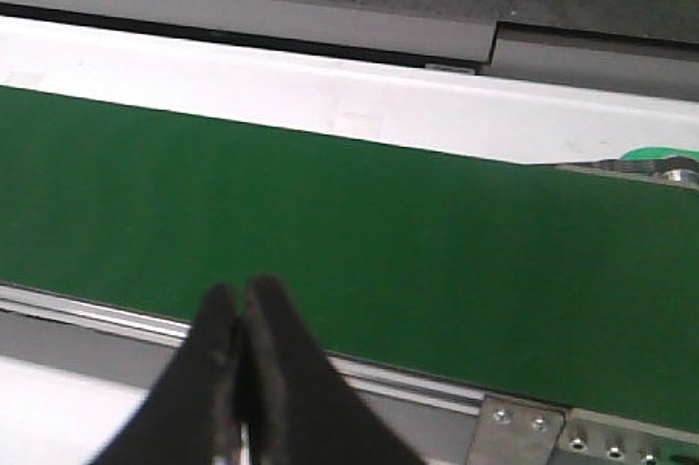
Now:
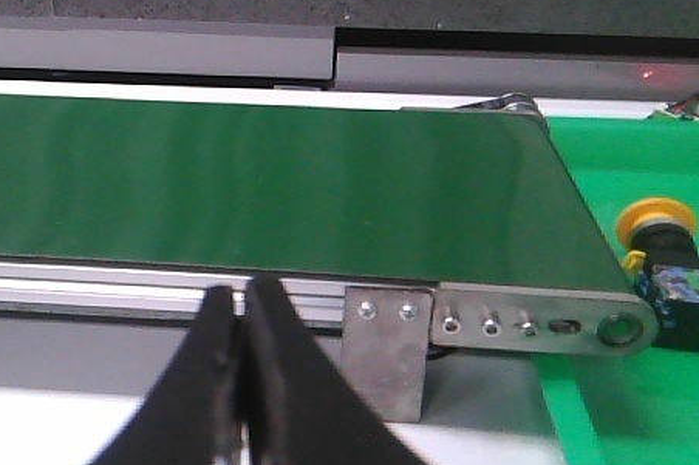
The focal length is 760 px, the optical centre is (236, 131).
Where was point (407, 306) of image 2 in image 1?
[540, 420]
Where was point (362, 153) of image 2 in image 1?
[513, 227]
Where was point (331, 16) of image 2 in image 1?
[496, 10]
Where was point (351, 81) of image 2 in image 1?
[509, 65]
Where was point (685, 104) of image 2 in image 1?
out of view
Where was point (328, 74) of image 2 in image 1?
[485, 58]
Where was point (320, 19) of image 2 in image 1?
[484, 12]
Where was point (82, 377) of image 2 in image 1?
hidden
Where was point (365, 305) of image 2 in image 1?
[501, 412]
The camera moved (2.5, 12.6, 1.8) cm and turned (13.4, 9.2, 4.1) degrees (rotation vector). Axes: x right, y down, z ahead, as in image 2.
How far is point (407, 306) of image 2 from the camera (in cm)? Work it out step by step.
In image 1: (540, 420)
Lens distortion: small
With the camera's turn undone = (540, 420) rotated by (-13.4, -9.2, -4.1) degrees = (460, 603)
Shift in y = 603 - 306 = 297 px
Pixels from centre = 603 - 131 = 472 px
Depth = (focal length * move down - pixels from centre * move ahead) / shift = (760 * 12.6 - 472 * 1.8) / 297 = (9576 - 849.6) / 297 = 8726.4 / 297 = 29.4 cm
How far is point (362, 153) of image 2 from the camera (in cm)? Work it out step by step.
In image 1: (513, 227)
Lens distortion: small
With the camera's turn undone = (513, 227) rotated by (-13.4, -9.2, -4.1) degrees = (405, 391)
Shift in y = 391 - 153 = 238 px
Pixels from centre = 391 - 131 = 260 px
Depth = (focal length * move down - pixels from centre * move ahead) / shift = (760 * 12.6 - 260 * 1.8) / 238 = (9576 - 468) / 238 = 9108 / 238 = 38.3 cm
